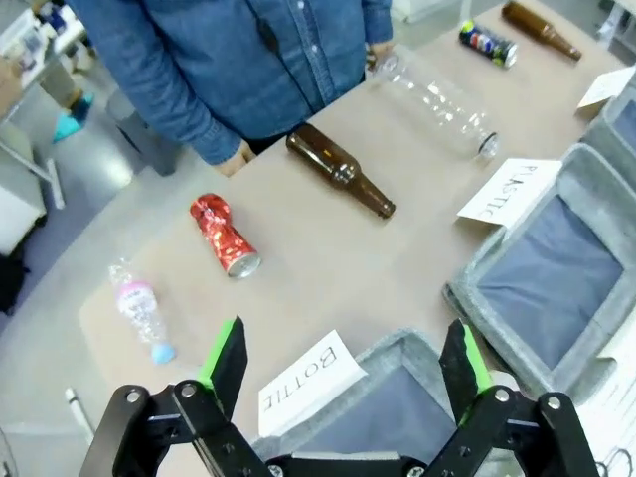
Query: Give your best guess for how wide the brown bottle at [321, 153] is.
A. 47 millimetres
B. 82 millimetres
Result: A.
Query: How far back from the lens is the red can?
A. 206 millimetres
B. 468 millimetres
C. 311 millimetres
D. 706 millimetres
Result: B.
